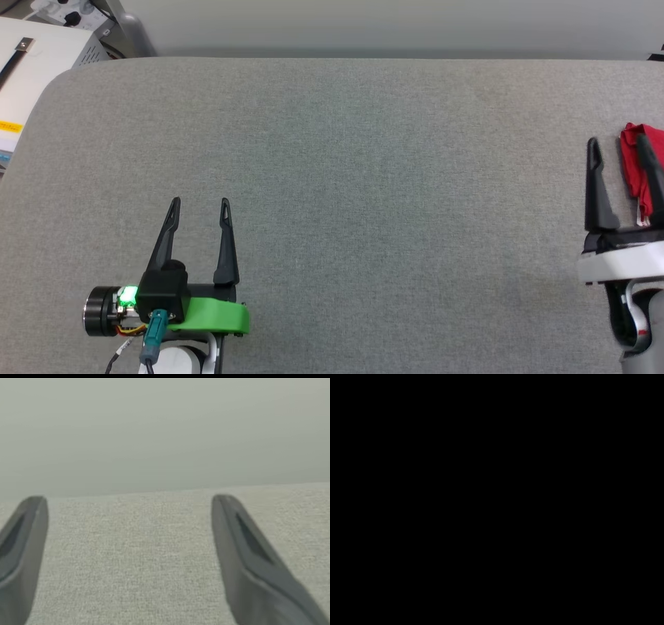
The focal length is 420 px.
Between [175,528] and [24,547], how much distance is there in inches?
11.89

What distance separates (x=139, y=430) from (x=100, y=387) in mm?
95

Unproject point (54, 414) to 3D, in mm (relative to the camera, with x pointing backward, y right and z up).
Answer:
(-645, -179, 144)

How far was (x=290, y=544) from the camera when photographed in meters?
0.352

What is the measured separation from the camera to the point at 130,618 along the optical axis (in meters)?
0.287

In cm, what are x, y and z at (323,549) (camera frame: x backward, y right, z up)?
(-34.5, 12.4, -3.7)

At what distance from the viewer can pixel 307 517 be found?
1.290 ft

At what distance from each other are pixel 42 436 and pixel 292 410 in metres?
0.400

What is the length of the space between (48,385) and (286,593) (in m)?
0.611

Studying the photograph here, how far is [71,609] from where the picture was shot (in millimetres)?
296

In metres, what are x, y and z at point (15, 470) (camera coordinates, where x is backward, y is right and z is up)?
(-0.703, -0.265, 0.055)

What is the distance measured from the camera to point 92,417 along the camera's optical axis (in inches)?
25.58

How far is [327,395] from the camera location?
64.2 cm

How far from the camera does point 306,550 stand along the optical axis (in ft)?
1.133

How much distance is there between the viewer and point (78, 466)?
2.288ft

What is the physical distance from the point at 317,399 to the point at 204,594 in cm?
45.2

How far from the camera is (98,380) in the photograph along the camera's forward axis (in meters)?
0.617
